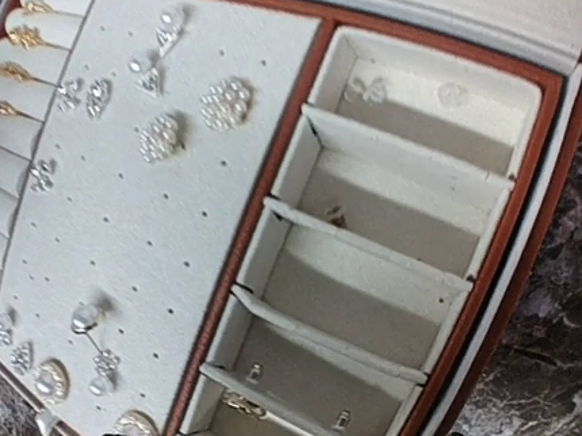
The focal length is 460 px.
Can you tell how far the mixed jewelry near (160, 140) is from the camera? 126 millimetres
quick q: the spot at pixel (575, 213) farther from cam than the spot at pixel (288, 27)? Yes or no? yes
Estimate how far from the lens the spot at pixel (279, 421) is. 131 millimetres
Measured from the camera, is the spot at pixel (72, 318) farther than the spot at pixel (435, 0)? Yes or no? yes
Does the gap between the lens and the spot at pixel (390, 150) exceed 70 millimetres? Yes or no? yes
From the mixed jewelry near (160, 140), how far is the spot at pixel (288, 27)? 47 millimetres
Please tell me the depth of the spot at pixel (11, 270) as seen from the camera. 150 millimetres
